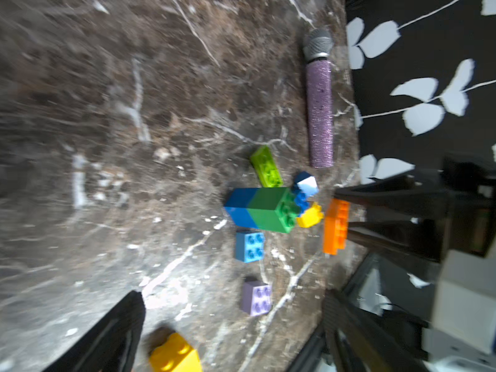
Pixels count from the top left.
How wide does the green block at [273, 211] measure?
Something like 5.3cm.

Which of the two, the green block at [273, 211] or the orange brick at [338, 214], is further from the camera?
It would be the green block.

How far from the orange brick at [338, 214] is the green block at [273, 211]?
Close to 5.5cm.

Estimate the actual length of the orange brick at [338, 214].
4.8cm.

